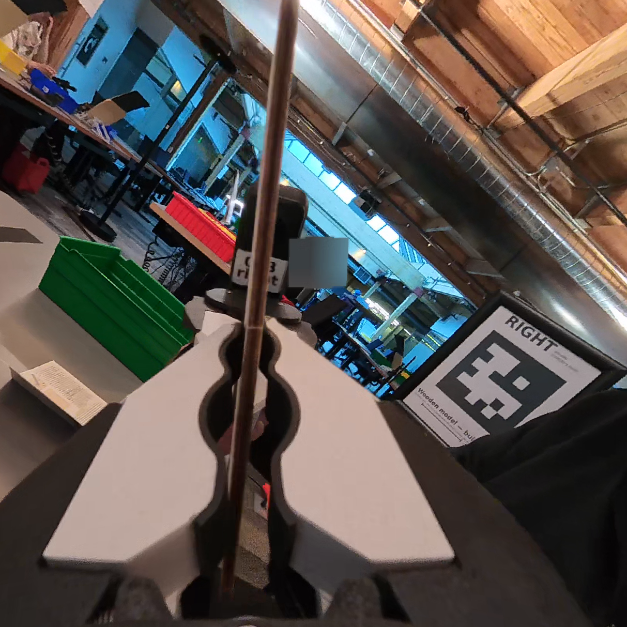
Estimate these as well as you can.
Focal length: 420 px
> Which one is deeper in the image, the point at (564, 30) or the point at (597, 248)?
The point at (597, 248)
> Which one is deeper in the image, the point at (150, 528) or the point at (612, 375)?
The point at (612, 375)
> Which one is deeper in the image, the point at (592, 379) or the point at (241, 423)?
The point at (592, 379)
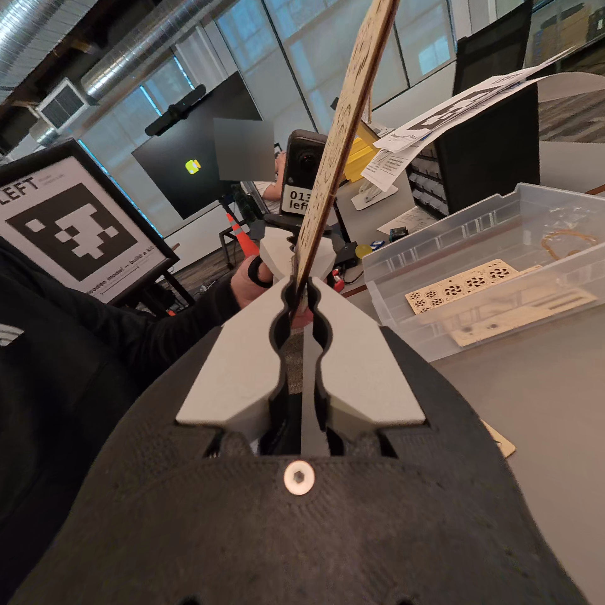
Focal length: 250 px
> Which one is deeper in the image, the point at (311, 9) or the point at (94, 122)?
The point at (94, 122)
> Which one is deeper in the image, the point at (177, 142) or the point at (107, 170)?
The point at (107, 170)
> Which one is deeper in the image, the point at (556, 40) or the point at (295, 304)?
The point at (556, 40)
